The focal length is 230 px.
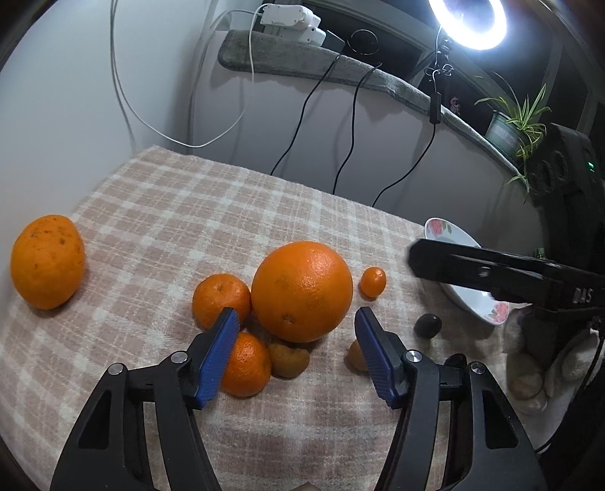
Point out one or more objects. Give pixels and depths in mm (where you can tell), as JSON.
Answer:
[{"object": "large orange", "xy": [302, 291], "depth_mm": 116}, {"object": "potted plant", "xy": [514, 121]}, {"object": "checked cloth", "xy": [170, 211], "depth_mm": 199}, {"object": "tiny orange fruit", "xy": [373, 282], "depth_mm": 193}, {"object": "ring light", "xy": [467, 22]}]

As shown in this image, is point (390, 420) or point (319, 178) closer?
point (390, 420)

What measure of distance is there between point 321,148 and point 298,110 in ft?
0.30

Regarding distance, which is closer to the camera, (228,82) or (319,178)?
(228,82)

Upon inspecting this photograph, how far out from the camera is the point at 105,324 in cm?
11.1

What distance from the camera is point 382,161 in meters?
0.44

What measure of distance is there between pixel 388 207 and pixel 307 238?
0.37m

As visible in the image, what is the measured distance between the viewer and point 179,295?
149 millimetres

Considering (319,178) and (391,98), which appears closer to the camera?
(391,98)

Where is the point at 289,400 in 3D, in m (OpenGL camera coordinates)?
(-0.006, -0.093, -0.123)

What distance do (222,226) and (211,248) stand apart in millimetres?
29

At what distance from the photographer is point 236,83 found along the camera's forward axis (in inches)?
13.34

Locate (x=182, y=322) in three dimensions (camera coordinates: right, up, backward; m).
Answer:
(-0.078, -0.048, -0.137)

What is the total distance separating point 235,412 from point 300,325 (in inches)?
2.66

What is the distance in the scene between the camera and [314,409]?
12.3 cm

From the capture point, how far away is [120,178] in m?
0.21

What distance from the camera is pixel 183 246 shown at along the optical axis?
0.18 metres

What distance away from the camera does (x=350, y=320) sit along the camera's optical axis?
0.18m
